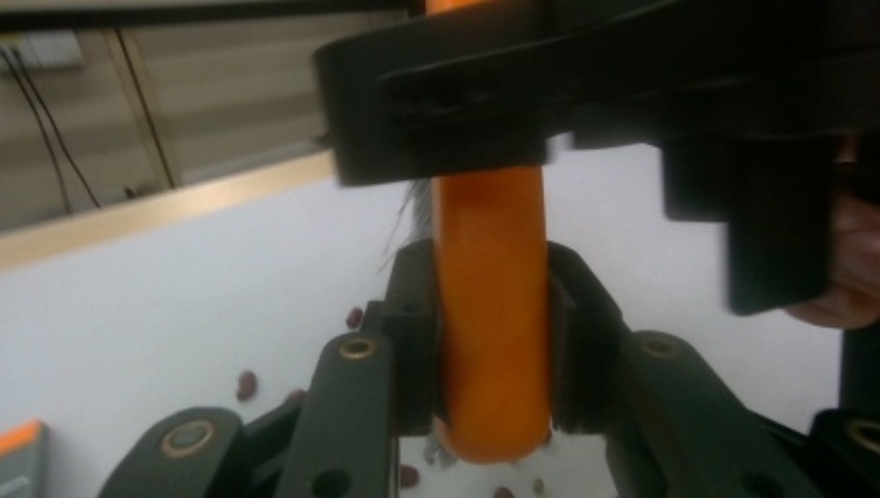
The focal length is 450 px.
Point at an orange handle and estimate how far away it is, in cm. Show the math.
Position in the image: (495, 312)
Endpoints: (442, 316), (546, 314)
Apparent size = √((546 − 442)² + (316 − 314)²) = 104 px
True size ≈ 2.0 cm
Distance = focal length × true size ÷ apparent size = 450 × 2.0 ÷ 104 = 8.7 cm
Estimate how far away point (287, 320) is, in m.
0.265
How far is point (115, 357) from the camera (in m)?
0.239
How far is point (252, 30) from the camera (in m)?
1.297
